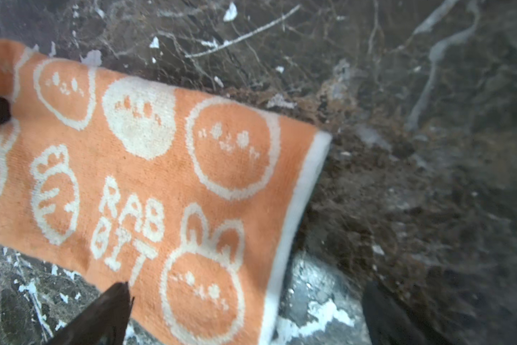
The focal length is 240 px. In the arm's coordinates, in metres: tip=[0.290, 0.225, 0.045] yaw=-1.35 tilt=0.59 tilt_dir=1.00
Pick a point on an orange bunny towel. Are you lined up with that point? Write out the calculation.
Orange bunny towel: pixel (148, 183)
Spot straight below the gripper: (263, 267)
Offset right in the image ≈ -0.069 m
Offset up in the image ≈ 0.033 m
Image right, in the arm's axes = (cos(yaw), sin(yaw)) = (cos(-1.35), sin(-1.35)) = (0.219, -0.976)
Image up, in the arm's axes = (-sin(yaw), cos(yaw)) = (0.976, 0.219)
Move = offset right × image right + offset up × image up = -0.069 × (0.219, -0.976) + 0.033 × (0.976, 0.219) = (0.017, 0.075) m
New position = tip + move = (0.290, 0.225) + (0.017, 0.075) = (0.307, 0.300) m
Distance to move = √(0.017² + 0.075²) = 0.077 m
Lined up (within 0.02 m)? 0.077 ≥ 0.02, so no
